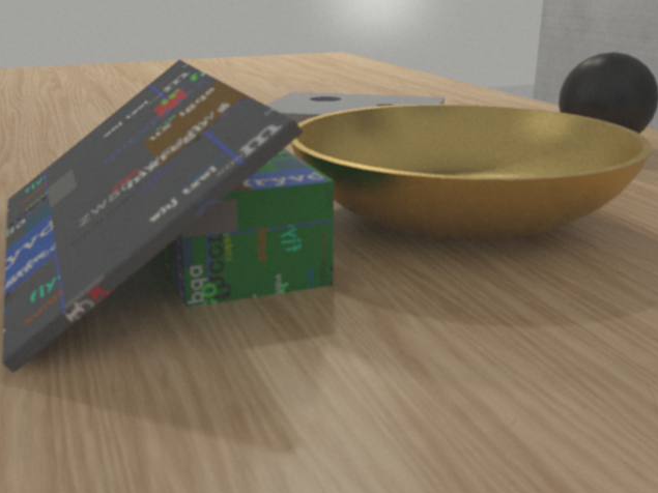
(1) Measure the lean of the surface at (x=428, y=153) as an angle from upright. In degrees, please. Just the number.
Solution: 50
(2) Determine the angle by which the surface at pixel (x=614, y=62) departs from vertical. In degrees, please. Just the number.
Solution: 60
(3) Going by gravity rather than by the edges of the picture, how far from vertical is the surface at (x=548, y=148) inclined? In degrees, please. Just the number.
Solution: 39
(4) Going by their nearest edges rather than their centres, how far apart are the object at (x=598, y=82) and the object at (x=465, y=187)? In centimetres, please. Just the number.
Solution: 7.9
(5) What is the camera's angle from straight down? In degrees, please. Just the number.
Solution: 69
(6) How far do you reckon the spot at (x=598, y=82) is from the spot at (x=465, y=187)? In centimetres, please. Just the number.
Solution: 22.5
